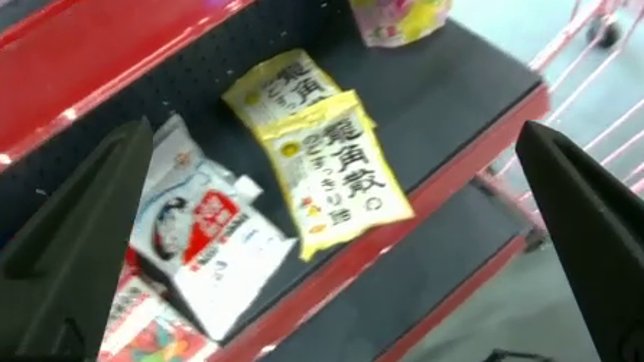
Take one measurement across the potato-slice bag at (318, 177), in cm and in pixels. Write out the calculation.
True size ≈ 12.6 cm
Edges: (283, 192), (382, 152)
Size in pixels = √((382 − 283)² + (192 − 152)²) = 107 px
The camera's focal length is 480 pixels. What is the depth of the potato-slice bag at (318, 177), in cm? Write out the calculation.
Depth = focal length × true size / size in pixels = 480 × 12.6 / 107 = 56.5 cm
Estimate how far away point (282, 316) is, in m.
0.531
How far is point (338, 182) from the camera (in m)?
0.556
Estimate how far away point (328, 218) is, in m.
0.536
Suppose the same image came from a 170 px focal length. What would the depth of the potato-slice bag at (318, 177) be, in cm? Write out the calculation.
Depth = focal length × true size / size in pixels = 170 × 12.6 / 107 = 20.0 cm
